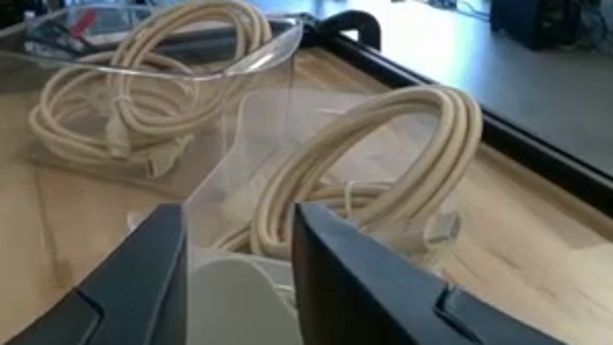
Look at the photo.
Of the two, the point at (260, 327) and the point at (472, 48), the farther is the point at (472, 48).
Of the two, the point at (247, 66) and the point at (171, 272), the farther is the point at (247, 66).
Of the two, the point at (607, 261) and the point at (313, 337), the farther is the point at (607, 261).
